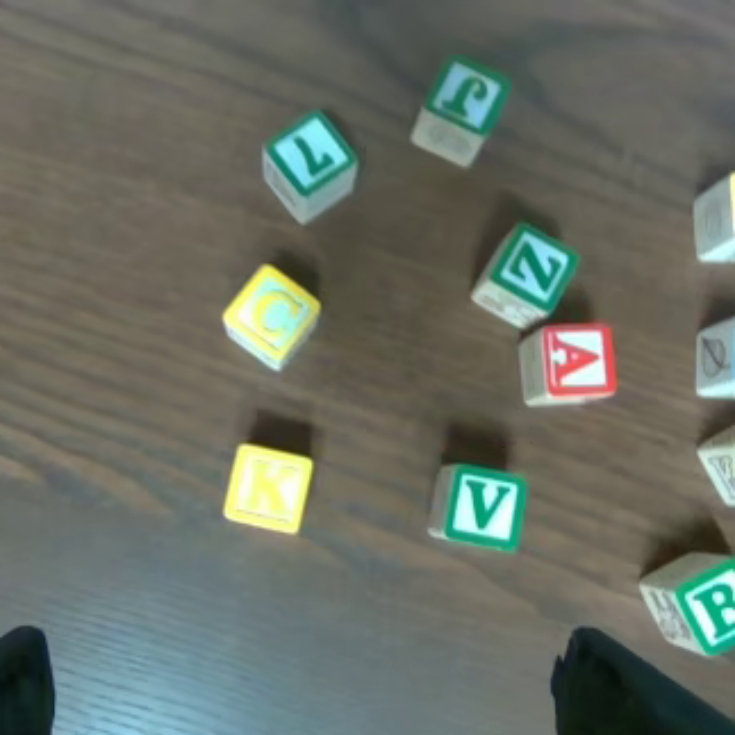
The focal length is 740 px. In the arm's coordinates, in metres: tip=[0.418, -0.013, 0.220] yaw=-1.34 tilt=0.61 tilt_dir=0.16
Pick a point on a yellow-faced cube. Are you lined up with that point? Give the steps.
Yellow-faced cube: pixel (271, 479)
Spot straight below the gripper: (268, 566)
Gap right in the image: about 0.000 m
Gap up in the image: about 0.036 m
Image right, in the arm's axes = (cos(yaw), sin(yaw)) = (cos(-1.34), sin(-1.34)) = (0.229, -0.973)
Image up, in the arm's axes = (-sin(yaw), cos(yaw)) = (0.973, 0.229)
Move = gap right * image right + gap up * image up = 0.000 * (0.229, -0.973) + 0.036 * (0.973, 0.229) = (0.035, 0.008) m
New position = tip + move = (0.418, -0.013) + (0.035, 0.008) = (0.453, -0.005) m
Distance to move = sqrt(0.035^2 + 0.008^2) = 0.036 m
Lined up (within 0.02 m)? 0.036 >= 0.02, so no
